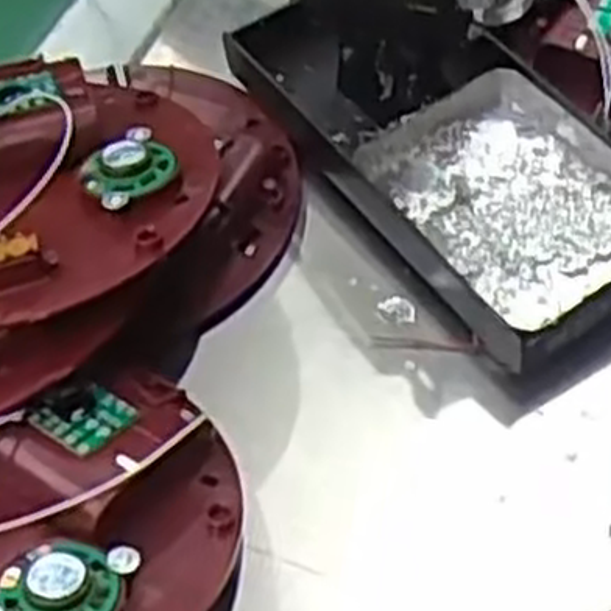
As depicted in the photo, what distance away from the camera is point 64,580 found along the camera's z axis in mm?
287

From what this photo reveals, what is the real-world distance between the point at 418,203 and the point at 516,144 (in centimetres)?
4.4

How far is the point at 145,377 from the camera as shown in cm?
33.3

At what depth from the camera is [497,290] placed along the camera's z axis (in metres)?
0.360

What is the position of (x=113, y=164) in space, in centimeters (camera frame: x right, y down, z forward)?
(-5.6, -4.2, 34.4)

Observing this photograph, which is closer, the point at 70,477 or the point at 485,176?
the point at 70,477

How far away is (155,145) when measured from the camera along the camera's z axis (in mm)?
354

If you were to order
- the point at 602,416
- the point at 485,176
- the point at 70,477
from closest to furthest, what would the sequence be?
the point at 70,477
the point at 602,416
the point at 485,176

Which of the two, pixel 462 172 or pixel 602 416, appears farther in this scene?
pixel 462 172

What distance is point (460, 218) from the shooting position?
37.6cm

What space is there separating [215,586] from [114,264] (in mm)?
91

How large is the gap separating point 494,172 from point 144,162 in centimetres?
11.8

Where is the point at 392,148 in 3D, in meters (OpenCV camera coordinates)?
(0.029, -0.053, 0.391)

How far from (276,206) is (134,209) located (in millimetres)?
64

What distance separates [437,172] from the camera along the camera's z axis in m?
0.388

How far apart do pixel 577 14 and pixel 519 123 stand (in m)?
0.049

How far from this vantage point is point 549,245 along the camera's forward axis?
36.5 centimetres

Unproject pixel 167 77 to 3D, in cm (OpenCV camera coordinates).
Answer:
(-5.1, -8.4, 42.7)

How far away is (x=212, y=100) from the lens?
1.390ft

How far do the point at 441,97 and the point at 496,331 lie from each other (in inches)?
4.03

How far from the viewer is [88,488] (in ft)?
1.000

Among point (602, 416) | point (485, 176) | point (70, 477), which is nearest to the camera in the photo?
point (70, 477)
